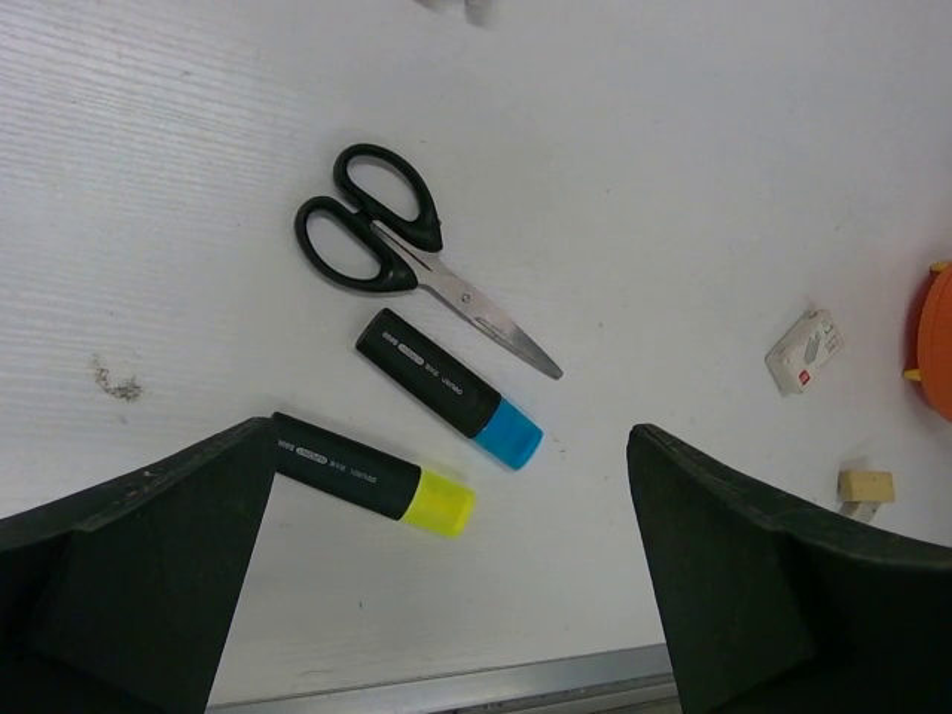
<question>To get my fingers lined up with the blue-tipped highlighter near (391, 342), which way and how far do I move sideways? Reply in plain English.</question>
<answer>Looks like 3.0cm left.</answer>
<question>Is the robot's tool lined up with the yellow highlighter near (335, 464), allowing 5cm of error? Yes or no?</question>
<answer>no</answer>
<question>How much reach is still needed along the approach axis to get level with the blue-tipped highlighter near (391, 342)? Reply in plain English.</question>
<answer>Something like 9.4cm.</answer>
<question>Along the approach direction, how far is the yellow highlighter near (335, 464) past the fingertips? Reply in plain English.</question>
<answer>4.7cm along the approach axis.</answer>
